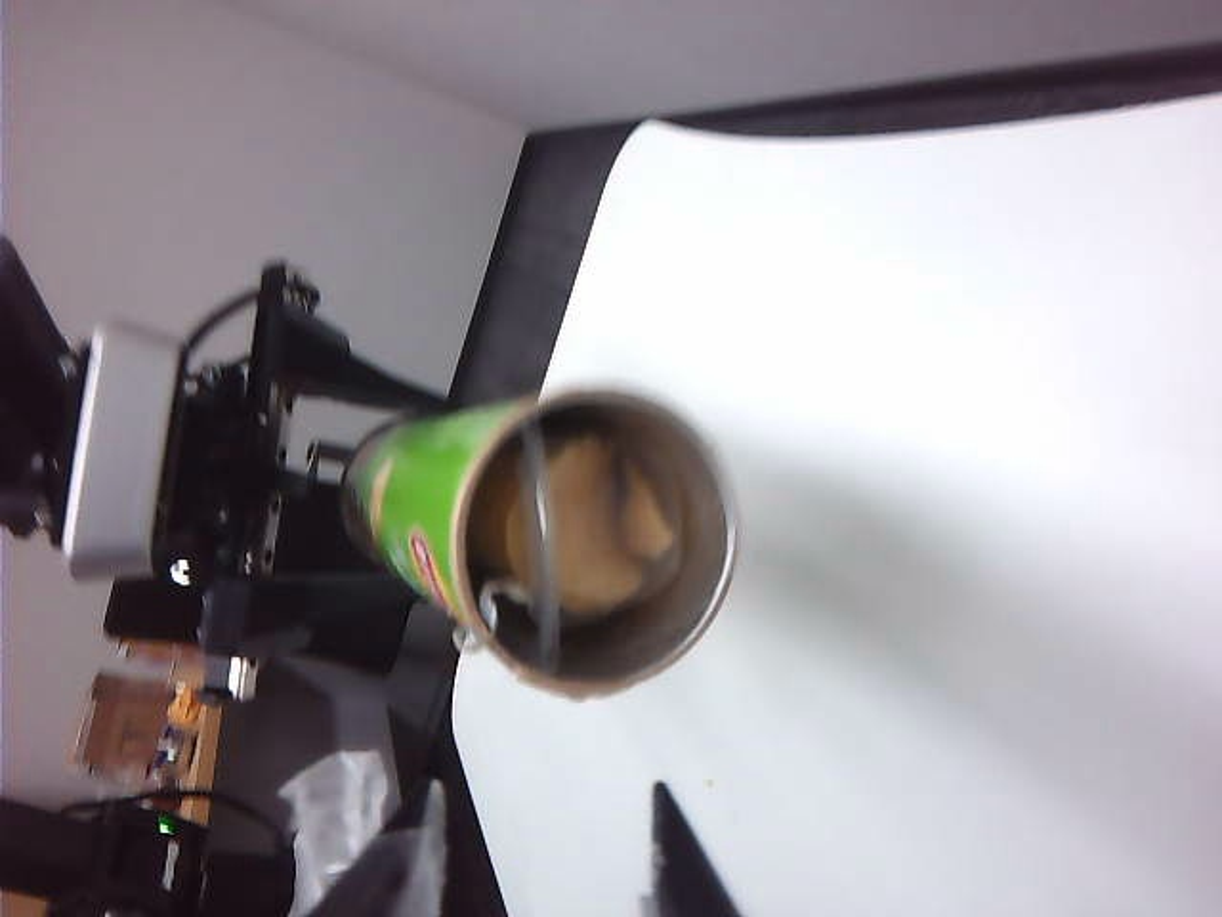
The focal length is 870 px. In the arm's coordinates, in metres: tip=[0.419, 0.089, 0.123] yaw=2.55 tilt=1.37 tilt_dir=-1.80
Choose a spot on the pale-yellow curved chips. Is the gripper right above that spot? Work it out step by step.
Pale-yellow curved chips: at (596, 526)
Going straight down, the gripper lands: right of the picture
Offset right in the picture ≈ -0.070 m
Offset up in the picture ≈ 0.081 m
Picture right, in the arm's axes = (cos(yaw), sin(yaw)) = (cos(2.55), sin(2.55)) = (-0.830, 0.558)
Picture up, in the arm's axes = (-sin(yaw), cos(yaw)) = (-0.558, -0.830)
Move = offset right · picture right + offset up · picture up = -0.070 · (-0.830, 0.558) + 0.081 · (-0.558, -0.830) = (0.013, -0.106) m
Target = tip + move = (0.419, 0.089) + (0.013, -0.106) = (0.432, -0.017) m
Distance to move = √(0.013² + (-0.106)²) = 0.107 m
Lined up (within 0.02 m)? 0.107 ≥ 0.02, so no
